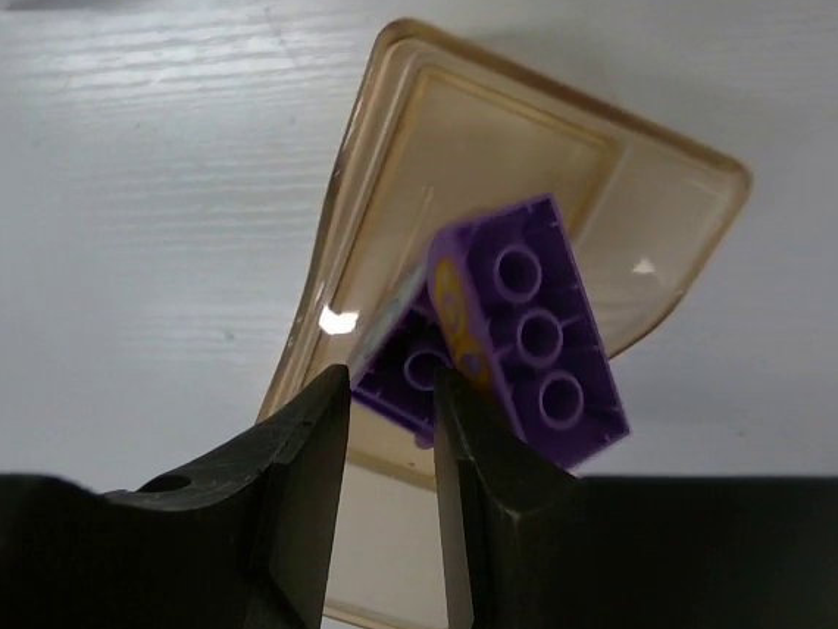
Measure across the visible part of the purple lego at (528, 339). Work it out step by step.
True size ≈ 3.4 cm
Edges: (456, 364), (593, 318)
Apparent size = √((593 - 456)² + (364 - 318)²) = 145 px
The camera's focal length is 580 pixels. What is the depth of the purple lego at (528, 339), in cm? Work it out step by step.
Depth = focal length · true size / apparent size = 580 · 3.4 / 145 = 13.6 cm
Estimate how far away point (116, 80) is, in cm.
17.2
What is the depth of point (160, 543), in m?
0.05
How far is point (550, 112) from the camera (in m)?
0.17
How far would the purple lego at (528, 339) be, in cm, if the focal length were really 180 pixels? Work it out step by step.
Depth = focal length · true size / apparent size = 180 · 3.4 / 145 = 4.2 cm
